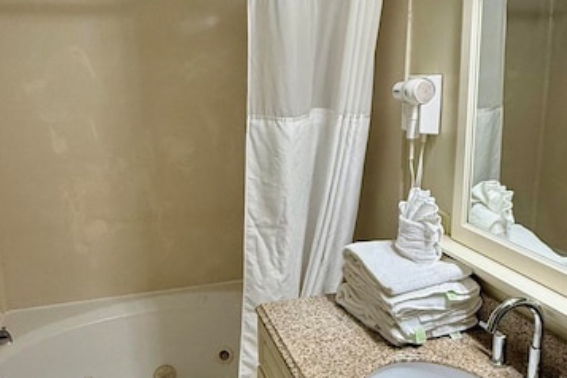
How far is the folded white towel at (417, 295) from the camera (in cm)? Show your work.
Endpoints: (340, 283), (481, 298)
Physical size ~ 35.5 cm
Size in the image = sqrt((481 - 340)**2 + (298 - 283)**2) = 142 px
Focal length ~ 530 px
Distance = focal length * physical size / size in the image = 530 * 35.5 / 142 = 132.5 cm
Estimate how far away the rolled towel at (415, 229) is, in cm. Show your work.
Endpoints: (425, 189), (416, 262)
Physical size ~ 20.0 cm
Size in the image = sqrt((425 - 416)**2 + (262 - 189)**2) = 74 px
Distance = focal length * physical size / size in the image = 530 * 20.0 / 74 = 143.2 cm
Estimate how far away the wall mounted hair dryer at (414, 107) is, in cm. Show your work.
Endpoints: (416, 75), (416, 139)
Physical size ~ 18.7 cm
Size in the image = 139 - 75 = 64 px
Distance = focal length * physical size / size in the image = 530 * 18.7 / 64 = 154.9 cm
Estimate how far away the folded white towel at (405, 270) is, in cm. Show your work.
Endpoints: (346, 246), (460, 281)
Physical size ~ 30.7 cm
Size in the image = sqrt((460 - 346)**2 + (281 - 246)**2) = 119 px
Distance = focal length * physical size / size in the image = 530 * 30.7 / 119 = 136.7 cm
